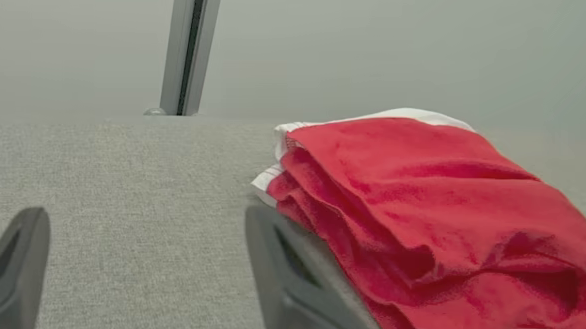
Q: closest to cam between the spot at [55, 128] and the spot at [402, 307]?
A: spot at [402, 307]
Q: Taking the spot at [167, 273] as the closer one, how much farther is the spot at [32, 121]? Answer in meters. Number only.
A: 0.114
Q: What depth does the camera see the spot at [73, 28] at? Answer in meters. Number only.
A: 0.632
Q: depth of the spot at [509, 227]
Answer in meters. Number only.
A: 0.261
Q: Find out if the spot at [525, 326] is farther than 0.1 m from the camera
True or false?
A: True
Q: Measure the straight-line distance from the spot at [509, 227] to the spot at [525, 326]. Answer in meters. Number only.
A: 0.046
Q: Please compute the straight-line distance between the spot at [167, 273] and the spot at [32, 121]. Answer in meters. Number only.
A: 0.202
